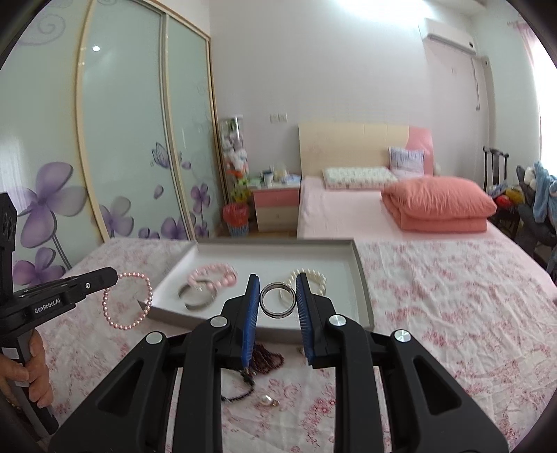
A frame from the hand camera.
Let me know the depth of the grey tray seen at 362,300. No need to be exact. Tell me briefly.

In this image, the depth of the grey tray seen at 362,300 is roughly 0.3 meters.

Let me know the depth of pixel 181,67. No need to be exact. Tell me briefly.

In this image, the depth of pixel 181,67 is roughly 1.4 meters.

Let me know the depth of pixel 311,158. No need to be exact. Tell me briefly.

In this image, the depth of pixel 311,158 is roughly 2.1 meters.

